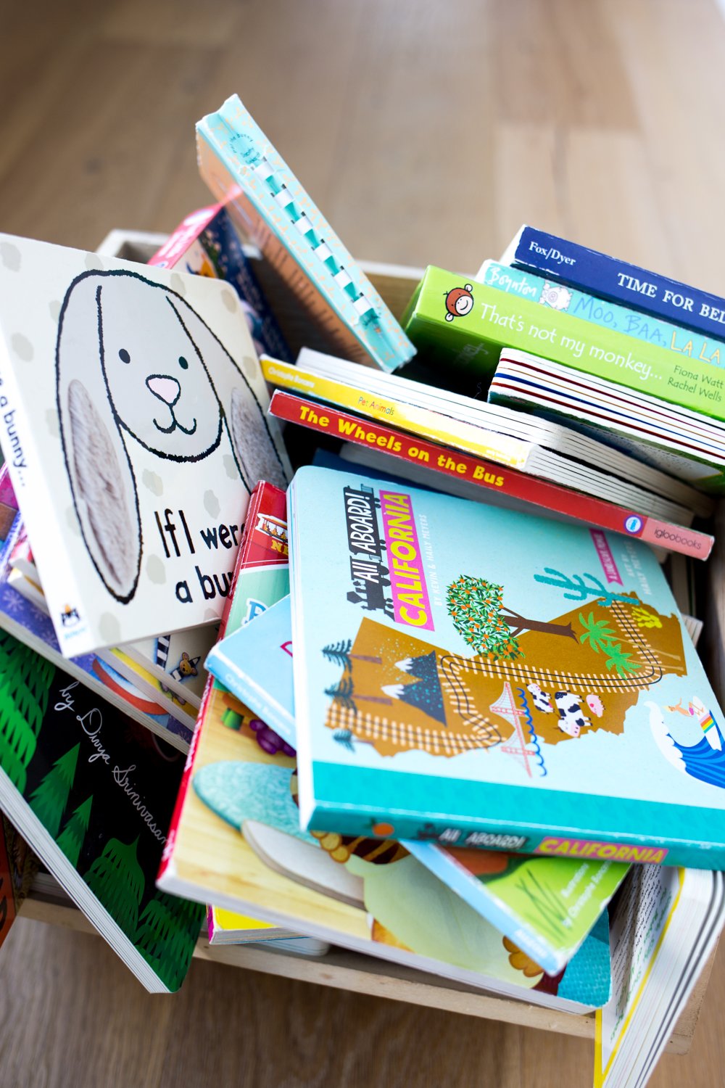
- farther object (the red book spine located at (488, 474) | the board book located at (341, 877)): the red book spine
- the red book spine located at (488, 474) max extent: 20.2 cm
